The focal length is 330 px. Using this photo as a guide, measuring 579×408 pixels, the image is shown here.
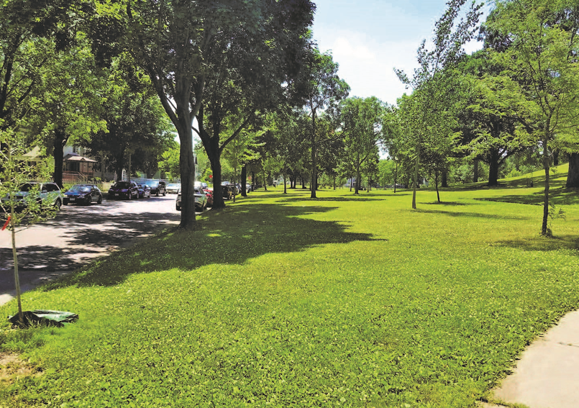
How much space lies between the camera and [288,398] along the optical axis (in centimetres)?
337

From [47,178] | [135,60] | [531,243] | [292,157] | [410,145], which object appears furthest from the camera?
[292,157]

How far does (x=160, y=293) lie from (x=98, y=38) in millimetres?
12055

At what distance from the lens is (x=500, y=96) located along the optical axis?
467 inches

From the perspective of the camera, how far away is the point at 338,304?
574 centimetres

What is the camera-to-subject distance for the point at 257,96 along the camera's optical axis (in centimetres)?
1684

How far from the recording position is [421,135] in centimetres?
2307

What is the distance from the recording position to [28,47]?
865 inches

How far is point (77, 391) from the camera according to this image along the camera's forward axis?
3480 millimetres

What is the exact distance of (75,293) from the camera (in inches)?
258

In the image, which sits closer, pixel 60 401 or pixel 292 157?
pixel 60 401

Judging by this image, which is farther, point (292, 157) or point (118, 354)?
point (292, 157)

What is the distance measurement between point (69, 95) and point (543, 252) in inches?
1144

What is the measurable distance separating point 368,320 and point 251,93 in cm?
1588

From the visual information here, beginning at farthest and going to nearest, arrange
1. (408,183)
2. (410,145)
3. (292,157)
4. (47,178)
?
(408,183), (292,157), (410,145), (47,178)

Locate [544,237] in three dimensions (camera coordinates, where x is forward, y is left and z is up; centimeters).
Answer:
(1165, -910, -120)

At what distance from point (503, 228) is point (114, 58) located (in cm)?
2191

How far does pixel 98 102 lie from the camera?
84.6 ft

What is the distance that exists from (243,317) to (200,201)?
23077 mm

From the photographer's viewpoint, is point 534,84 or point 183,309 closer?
point 183,309

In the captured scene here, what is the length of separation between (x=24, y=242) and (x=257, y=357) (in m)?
12.2

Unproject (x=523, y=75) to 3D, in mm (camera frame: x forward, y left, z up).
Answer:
(11728, -8499, 4639)

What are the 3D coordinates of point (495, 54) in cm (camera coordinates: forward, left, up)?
(1177, -751, 544)
